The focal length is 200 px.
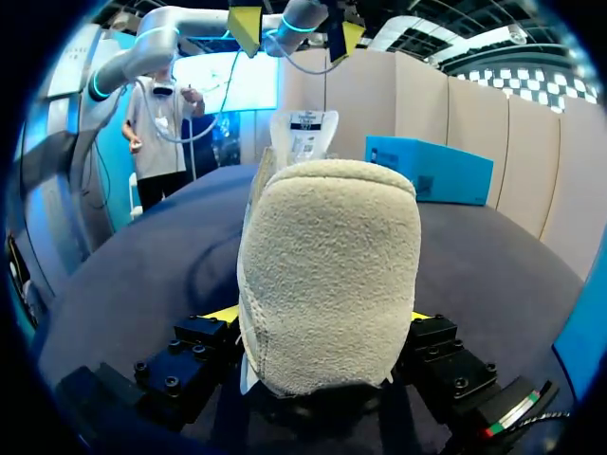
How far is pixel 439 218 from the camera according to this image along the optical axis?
1.100 feet

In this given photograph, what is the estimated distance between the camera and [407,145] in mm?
394

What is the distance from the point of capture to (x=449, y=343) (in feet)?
0.199

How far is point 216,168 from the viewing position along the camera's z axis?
1.921 meters

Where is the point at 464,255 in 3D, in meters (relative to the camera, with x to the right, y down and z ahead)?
(0.205, 0.031, 0.221)

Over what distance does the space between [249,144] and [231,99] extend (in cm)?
54.7

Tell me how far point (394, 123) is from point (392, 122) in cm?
2.0

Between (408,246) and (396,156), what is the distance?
1.554 feet

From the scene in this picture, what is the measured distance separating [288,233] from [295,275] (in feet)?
0.042

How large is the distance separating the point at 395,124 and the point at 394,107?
6.79 inches

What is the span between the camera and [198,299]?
15.5 centimetres

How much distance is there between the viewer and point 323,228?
59mm

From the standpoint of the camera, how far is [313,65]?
4.788 feet

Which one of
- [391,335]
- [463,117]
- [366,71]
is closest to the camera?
[391,335]

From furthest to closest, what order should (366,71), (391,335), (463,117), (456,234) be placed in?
(463,117) > (366,71) > (456,234) > (391,335)

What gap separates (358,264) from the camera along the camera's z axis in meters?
0.058

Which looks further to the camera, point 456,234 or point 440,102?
point 440,102

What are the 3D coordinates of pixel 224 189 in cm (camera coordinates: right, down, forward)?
(-25.2, -12.1, 49.6)

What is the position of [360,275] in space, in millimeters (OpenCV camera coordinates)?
(13, 13, 58)

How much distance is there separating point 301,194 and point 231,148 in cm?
223.0

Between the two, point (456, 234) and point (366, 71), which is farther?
point (366, 71)

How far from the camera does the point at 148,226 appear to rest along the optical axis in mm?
291

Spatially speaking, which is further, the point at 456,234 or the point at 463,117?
the point at 463,117
